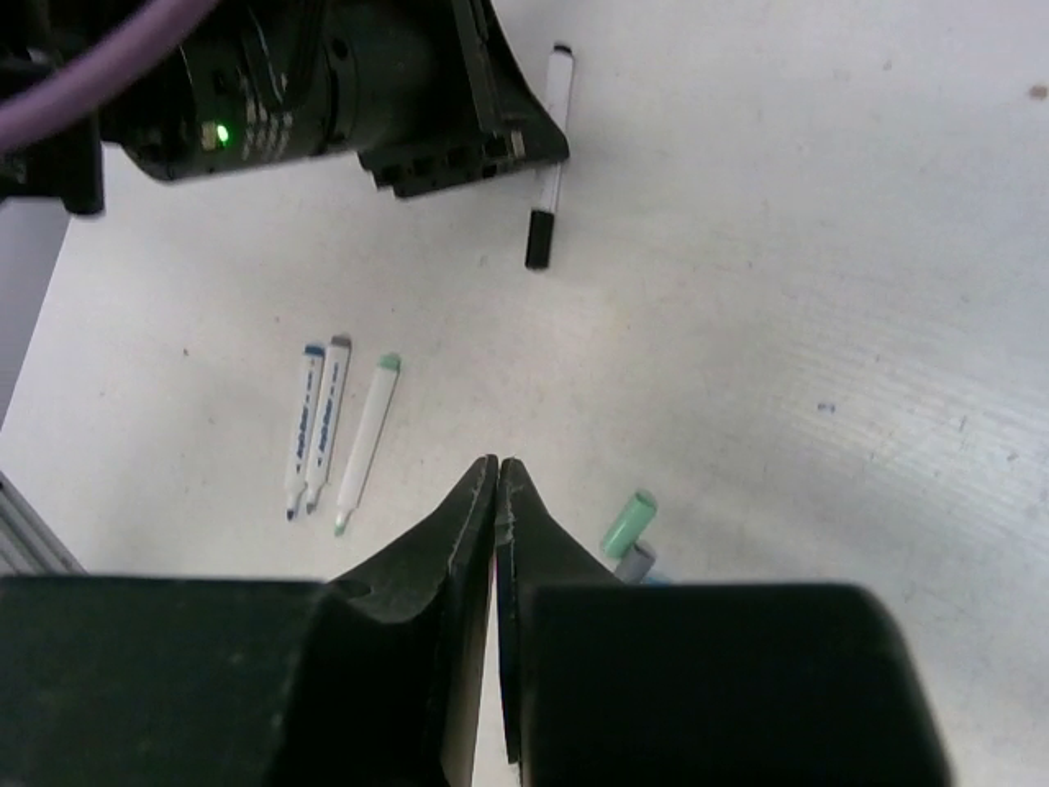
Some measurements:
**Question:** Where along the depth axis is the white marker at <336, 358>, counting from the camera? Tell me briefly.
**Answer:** Roughly 15.7 inches from the viewpoint.

